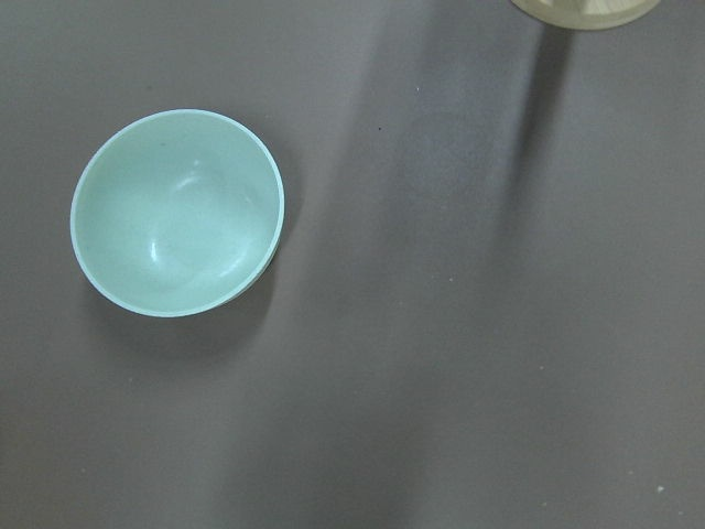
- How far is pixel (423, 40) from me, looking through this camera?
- 397 mm
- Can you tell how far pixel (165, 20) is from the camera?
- 413 mm
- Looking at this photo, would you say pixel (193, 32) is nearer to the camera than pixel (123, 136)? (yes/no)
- No
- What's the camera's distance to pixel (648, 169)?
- 364 mm
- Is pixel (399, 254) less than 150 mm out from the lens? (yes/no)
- No
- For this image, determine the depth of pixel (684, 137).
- 368 mm
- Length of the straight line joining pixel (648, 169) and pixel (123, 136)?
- 362 mm
